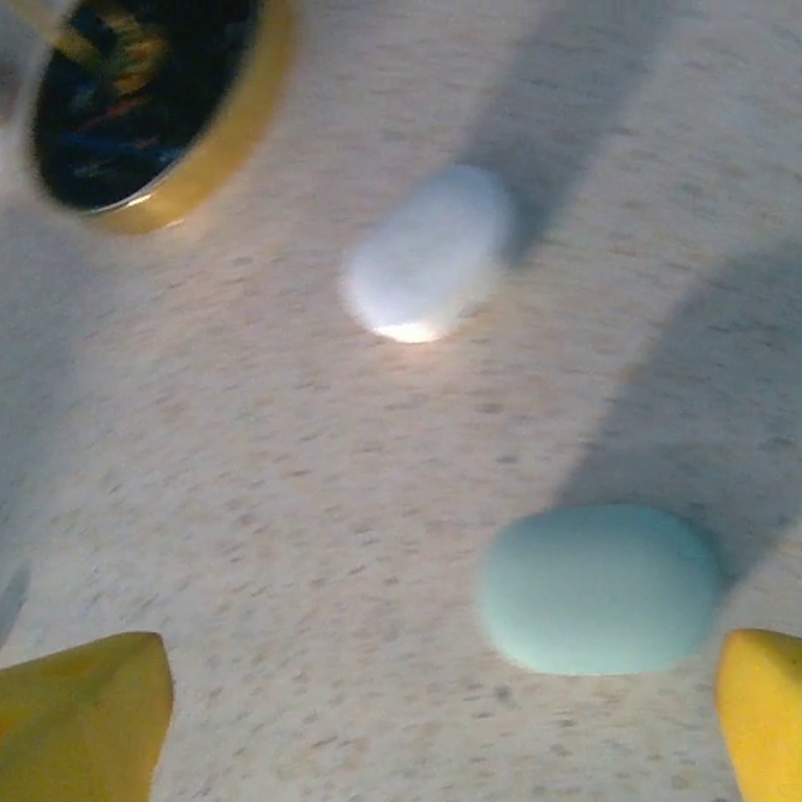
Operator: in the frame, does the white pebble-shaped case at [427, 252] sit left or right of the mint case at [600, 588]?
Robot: left
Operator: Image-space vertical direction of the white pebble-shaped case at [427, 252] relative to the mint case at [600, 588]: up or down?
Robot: up
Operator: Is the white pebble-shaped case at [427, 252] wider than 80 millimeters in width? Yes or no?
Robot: no
